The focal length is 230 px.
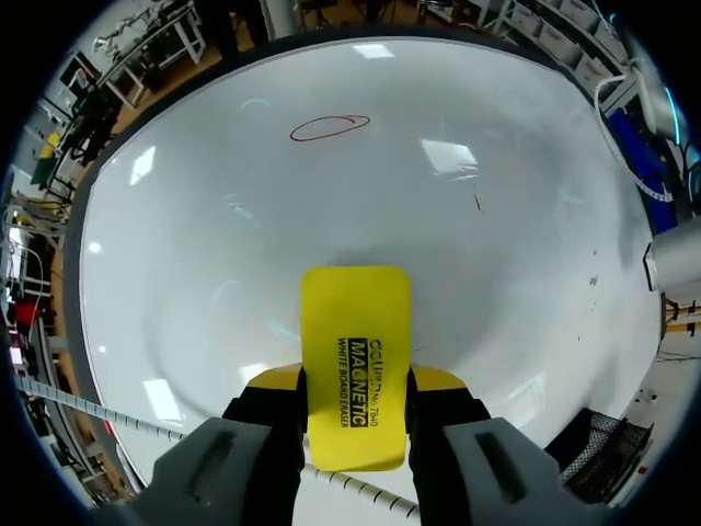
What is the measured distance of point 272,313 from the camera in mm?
125

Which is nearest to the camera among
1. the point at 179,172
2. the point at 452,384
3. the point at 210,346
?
the point at 452,384

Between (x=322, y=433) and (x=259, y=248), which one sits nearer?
(x=322, y=433)

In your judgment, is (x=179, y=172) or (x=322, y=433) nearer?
(x=322, y=433)

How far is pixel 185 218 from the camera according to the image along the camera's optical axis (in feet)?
0.449

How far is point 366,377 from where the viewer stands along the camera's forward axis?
0.097 metres

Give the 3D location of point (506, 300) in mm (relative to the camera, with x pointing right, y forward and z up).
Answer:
(95, 123, -21)

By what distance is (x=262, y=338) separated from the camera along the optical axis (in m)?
0.123

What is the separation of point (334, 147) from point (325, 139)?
1.0 centimetres

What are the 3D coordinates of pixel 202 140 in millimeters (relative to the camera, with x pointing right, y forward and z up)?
(-138, 148, 114)

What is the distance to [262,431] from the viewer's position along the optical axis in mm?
56

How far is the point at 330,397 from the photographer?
0.313ft

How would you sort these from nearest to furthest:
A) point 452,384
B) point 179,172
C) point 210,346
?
point 452,384 → point 210,346 → point 179,172

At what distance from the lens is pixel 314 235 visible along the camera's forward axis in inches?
5.19

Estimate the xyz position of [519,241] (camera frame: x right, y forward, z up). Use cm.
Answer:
(11.2, 12.9, 1.8)

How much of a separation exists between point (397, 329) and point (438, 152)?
4.76 inches

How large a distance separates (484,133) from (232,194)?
199 millimetres

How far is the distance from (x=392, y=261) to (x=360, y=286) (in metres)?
0.032

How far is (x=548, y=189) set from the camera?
135 mm

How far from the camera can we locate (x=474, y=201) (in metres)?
0.134

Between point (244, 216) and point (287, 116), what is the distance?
8.8 cm

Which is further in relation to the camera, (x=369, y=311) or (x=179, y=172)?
(x=179, y=172)

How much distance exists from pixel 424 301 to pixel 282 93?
0.203m
